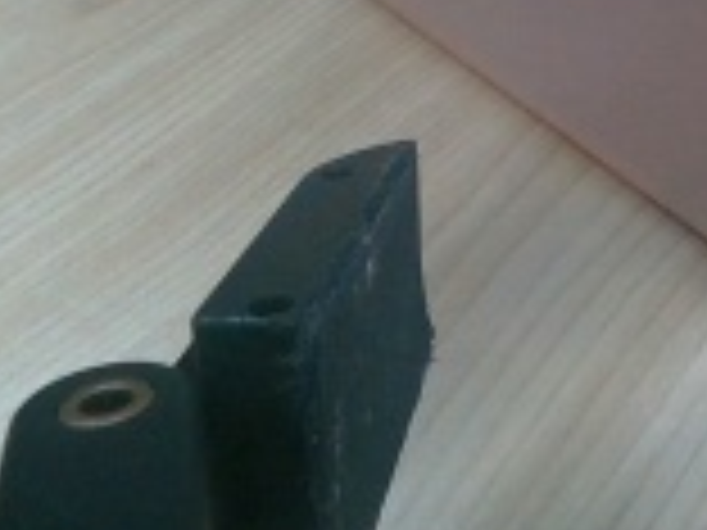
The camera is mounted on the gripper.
Input: Depth order question: does the point at column 573, row 364 come after the point at column 56, row 255 going away from the camera?
Output: no
Input: what's the real distance the point at column 700, row 414 to the point at column 179, row 387
(in centimetres) Tell me briefly.
Output: Roughly 12.3 cm in a straight line.
Input: The point at column 133, row 6 and the point at column 92, row 342: which is further from the camera? Tell me briefly.
Output: That would be the point at column 133, row 6.
Input: Need depth of the point at column 179, row 387 from the camera. (in centimetres) Tell me briefly.
Output: It's about 7.7 cm away.
Input: depth of the point at column 700, row 414
(in centimetres) Tell me briefly.
Output: About 17.3 cm.
Input: camera to the point at column 437, row 477 distance pls
(in centimetres) Tell me briefly.
Output: Roughly 17.7 cm from the viewpoint.
Input: Estimate the real-world distance between the point at column 437, row 477 and the point at column 92, row 342. (in centimetres) Tell me briefly.
Output: I'd say 7.2 cm.
